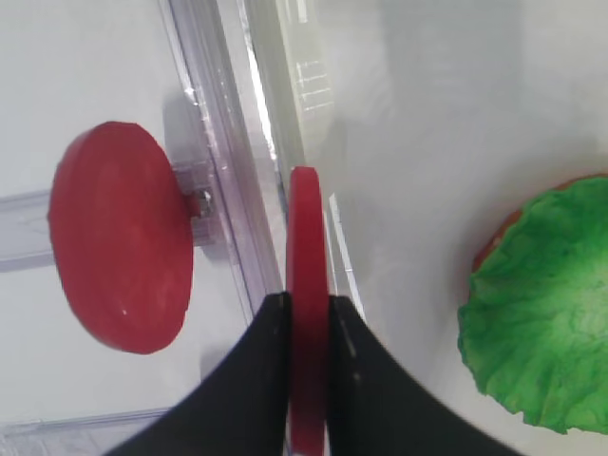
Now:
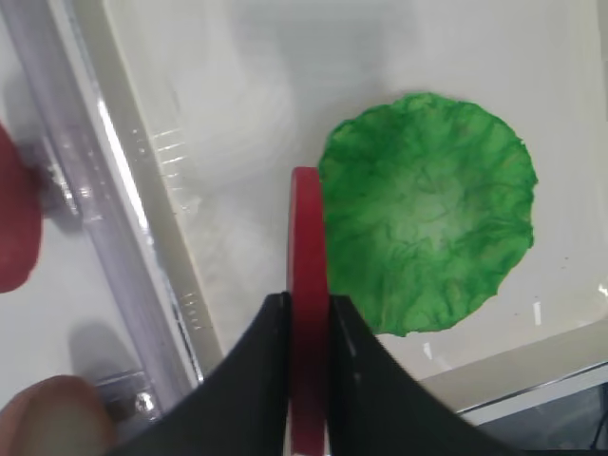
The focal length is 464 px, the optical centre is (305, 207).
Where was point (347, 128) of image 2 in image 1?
[548, 200]
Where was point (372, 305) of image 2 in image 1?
[533, 394]
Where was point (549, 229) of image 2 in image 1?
out of view
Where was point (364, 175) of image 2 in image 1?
[557, 254]
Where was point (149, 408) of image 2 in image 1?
hidden
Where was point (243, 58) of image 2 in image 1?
[430, 98]
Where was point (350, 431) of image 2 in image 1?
on the gripper
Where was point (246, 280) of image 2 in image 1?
[386, 335]
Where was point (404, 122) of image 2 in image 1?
out of view
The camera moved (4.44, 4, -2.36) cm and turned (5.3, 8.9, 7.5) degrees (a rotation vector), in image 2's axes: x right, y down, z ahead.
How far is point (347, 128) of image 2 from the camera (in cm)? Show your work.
Same point in image 1: (548, 200)
Lens distortion: small
Without the rotation = (548, 200) rotated by (-5.3, -8.9, -7.5) degrees = (463, 217)
Parallax in x = 463 − 347 = 116 px
Pixels from centre = 463 − 305 = 158 px
Depth = (focal length × move right − pixels from centre × move ahead) / parallax = (464 × 4.44 − 158 × (-2.36)) / 116 = (2060.16 − (-372.88)) / 116 = 2433.04 / 116 = 21.0 cm
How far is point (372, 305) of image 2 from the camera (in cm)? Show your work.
Same point in image 1: (533, 394)
Lens distortion: small
Without the rotation = (533, 394) rotated by (-5.3, -8.9, -7.5) degrees = (480, 405)
Parallax in x = 480 − 372 = 108 px
Pixels from centre = 480 − 305 = 175 px
Depth = (focal length × move right − pixels from centre × move ahead) / parallax = (464 × 4.44 − 175 × (-2.36)) / 108 = (2060.16 − (-413)) / 108 = 2473.16 / 108 = 22.9 cm
